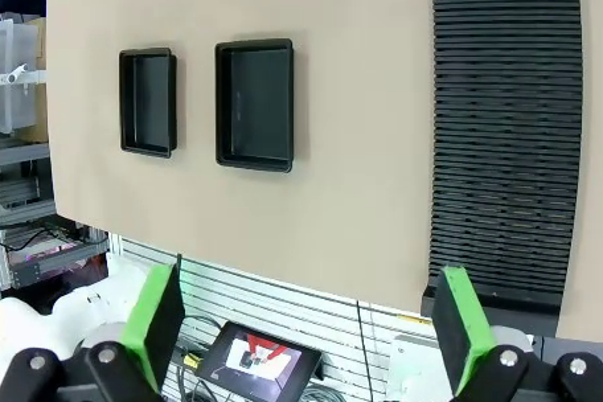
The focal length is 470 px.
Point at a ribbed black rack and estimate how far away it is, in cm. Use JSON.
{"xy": [508, 73], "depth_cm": 50.5}
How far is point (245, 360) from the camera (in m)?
0.913
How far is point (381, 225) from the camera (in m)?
0.638
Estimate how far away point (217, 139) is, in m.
0.733
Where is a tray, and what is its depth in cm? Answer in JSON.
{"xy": [253, 68], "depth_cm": 71.6}
